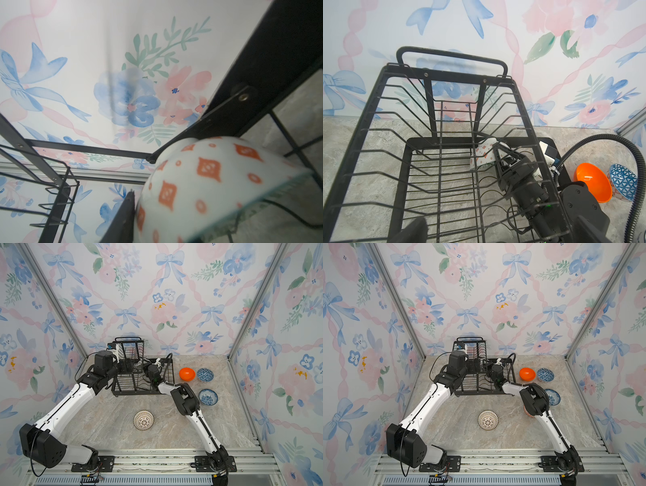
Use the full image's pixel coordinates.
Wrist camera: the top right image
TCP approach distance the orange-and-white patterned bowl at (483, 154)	22 centimeters
